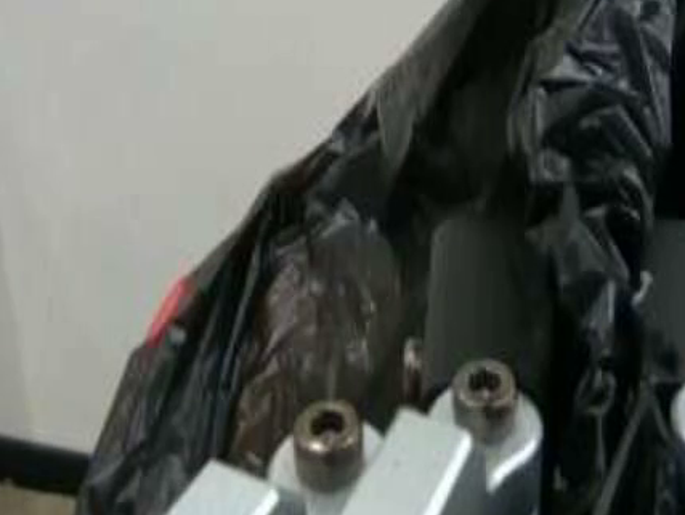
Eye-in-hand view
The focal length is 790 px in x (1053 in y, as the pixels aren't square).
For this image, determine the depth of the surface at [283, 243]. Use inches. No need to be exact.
6
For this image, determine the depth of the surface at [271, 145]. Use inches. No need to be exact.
42
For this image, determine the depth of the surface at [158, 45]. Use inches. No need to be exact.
42
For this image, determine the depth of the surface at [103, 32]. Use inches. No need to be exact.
42
